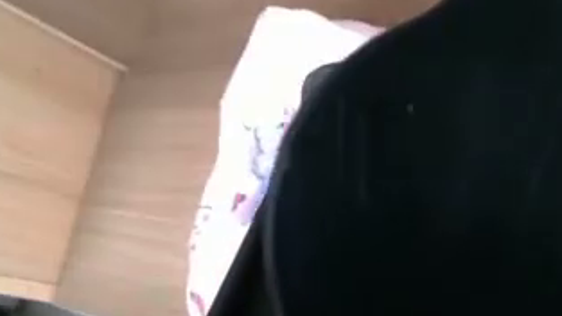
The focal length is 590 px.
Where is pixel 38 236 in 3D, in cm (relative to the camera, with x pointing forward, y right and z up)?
(79.4, -30.9, -10.3)

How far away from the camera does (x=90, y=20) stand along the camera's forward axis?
2.690 feet

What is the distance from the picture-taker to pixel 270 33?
50.8 cm

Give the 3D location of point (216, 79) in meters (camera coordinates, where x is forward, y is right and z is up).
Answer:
(0.713, -0.072, 0.090)

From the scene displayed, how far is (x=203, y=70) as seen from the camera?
735 millimetres

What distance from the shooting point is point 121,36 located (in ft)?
2.79

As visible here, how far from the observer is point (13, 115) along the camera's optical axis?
771 millimetres

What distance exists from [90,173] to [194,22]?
0.811 feet

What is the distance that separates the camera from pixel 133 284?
27.29 inches

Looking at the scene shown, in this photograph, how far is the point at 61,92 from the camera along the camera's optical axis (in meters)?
0.81

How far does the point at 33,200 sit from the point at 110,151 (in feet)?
0.37

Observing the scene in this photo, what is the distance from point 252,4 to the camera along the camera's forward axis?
71.4 cm

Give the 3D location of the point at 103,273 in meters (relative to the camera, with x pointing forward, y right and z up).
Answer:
(0.741, -0.215, -0.143)

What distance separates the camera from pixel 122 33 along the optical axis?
2.797 ft

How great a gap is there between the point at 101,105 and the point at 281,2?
1.042ft

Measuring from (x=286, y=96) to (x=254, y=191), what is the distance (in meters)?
0.10
